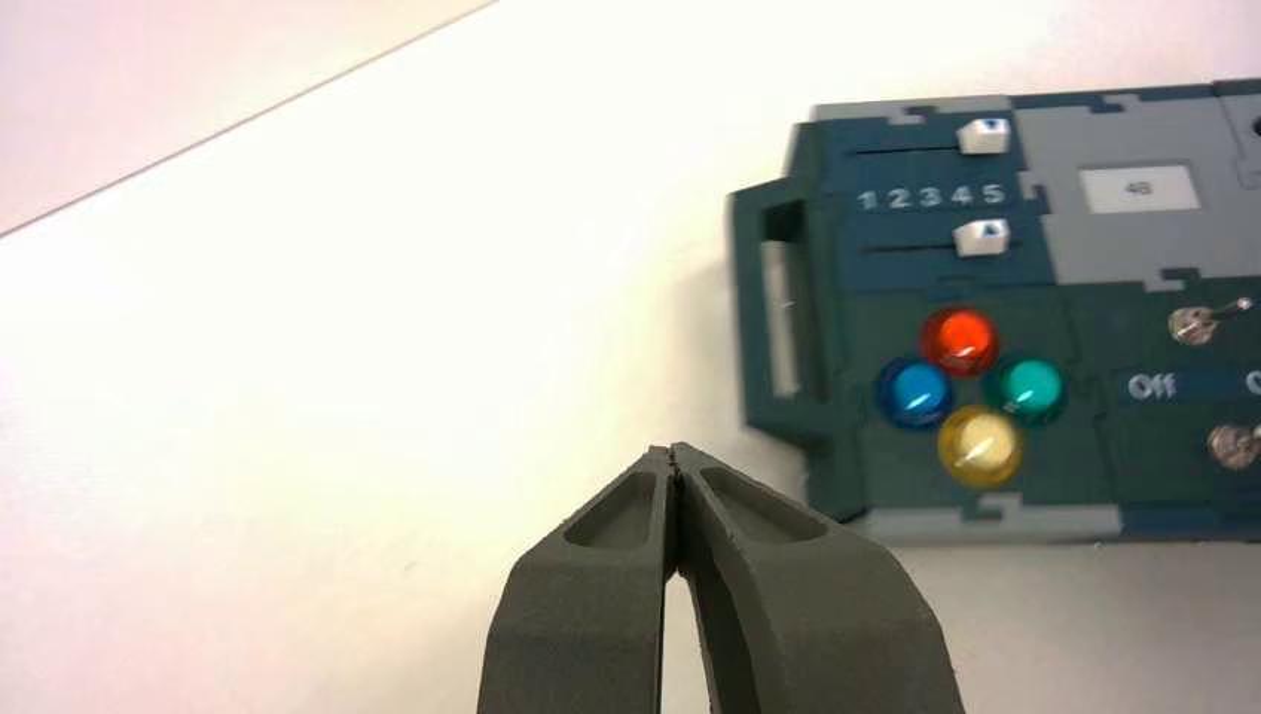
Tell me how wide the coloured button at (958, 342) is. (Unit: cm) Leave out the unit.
3.1

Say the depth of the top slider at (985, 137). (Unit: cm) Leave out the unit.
30.7

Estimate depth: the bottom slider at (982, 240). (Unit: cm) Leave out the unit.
28.8

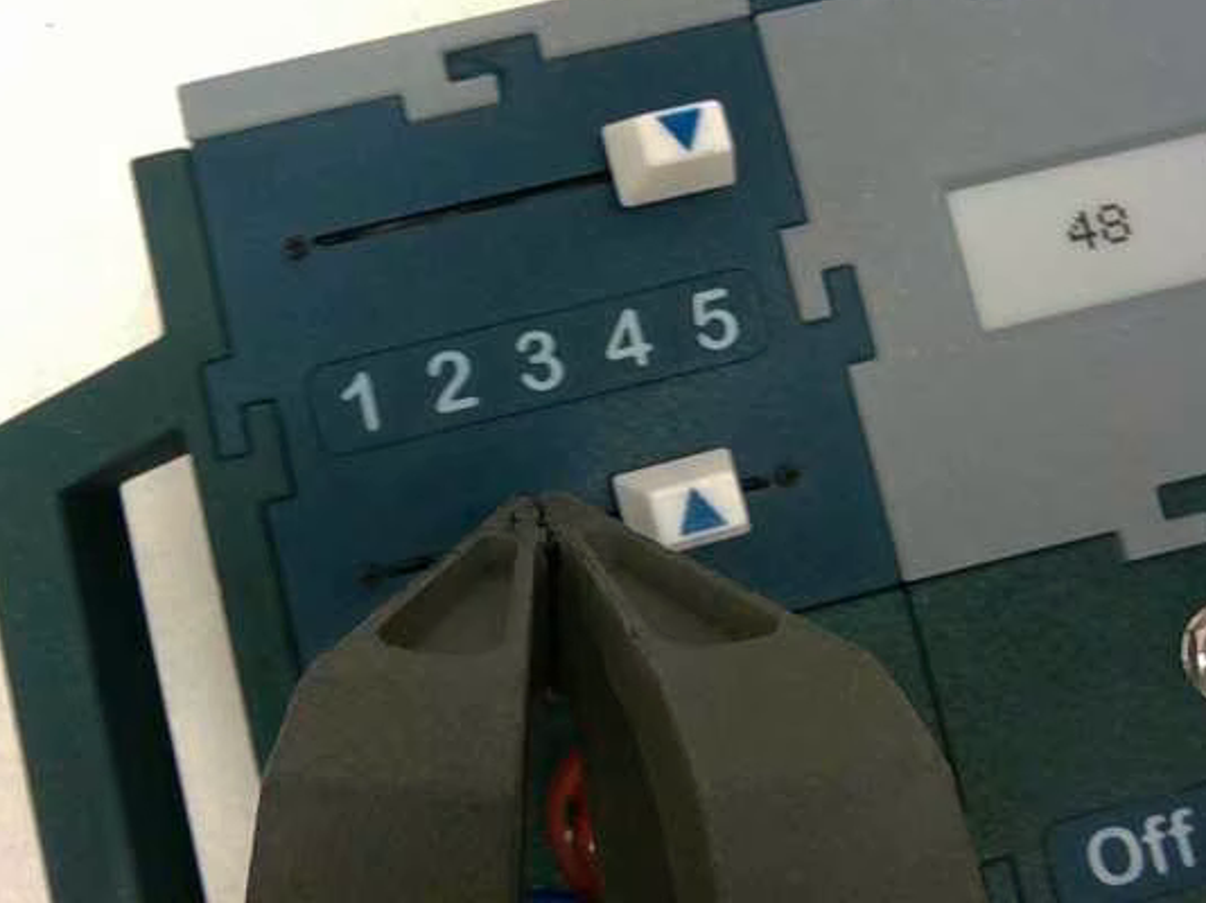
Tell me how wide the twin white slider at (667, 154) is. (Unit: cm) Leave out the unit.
1.9

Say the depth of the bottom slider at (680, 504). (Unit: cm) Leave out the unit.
14.7

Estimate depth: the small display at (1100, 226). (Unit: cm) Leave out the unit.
16.6

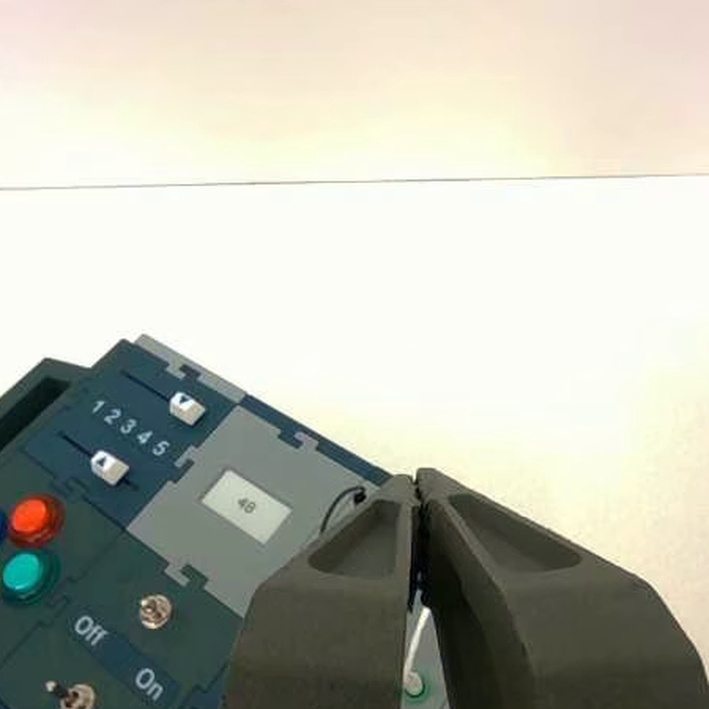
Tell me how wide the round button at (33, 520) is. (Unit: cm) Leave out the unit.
3.0

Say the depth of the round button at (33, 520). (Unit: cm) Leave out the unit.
38.1

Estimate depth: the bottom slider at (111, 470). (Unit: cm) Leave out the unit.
39.2

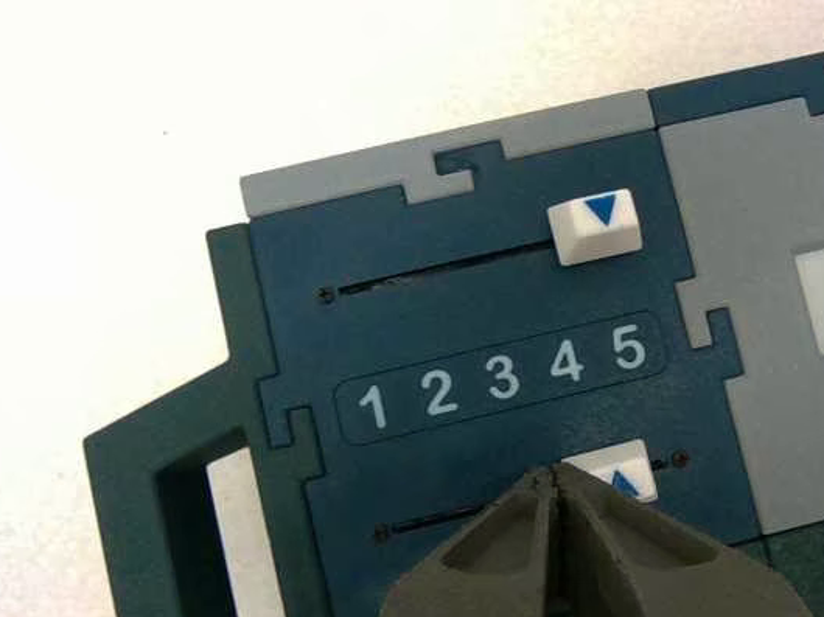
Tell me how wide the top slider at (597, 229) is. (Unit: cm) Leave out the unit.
1.9

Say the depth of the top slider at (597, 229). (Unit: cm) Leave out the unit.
14.4

